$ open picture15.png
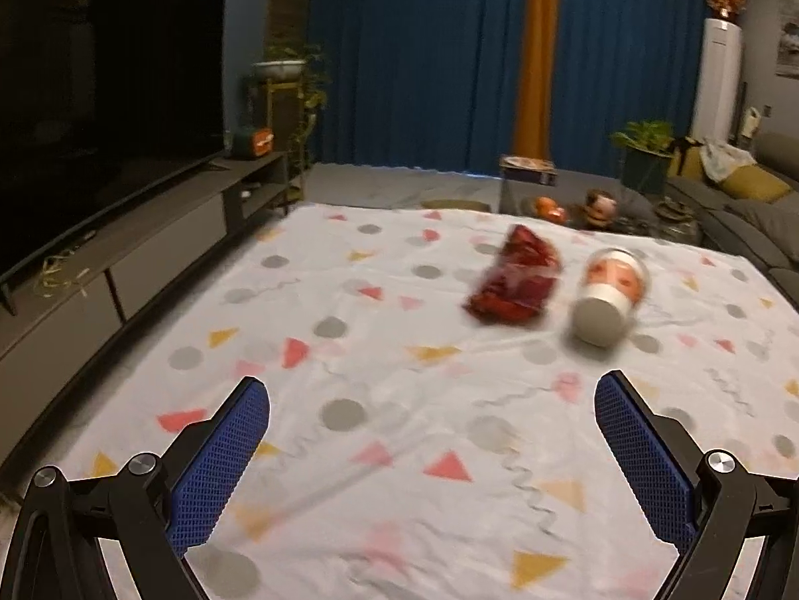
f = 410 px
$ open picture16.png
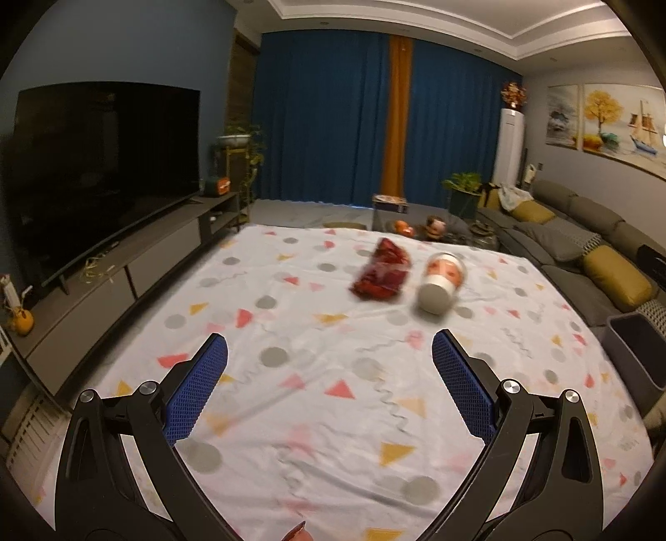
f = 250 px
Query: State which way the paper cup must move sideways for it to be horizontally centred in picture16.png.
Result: left
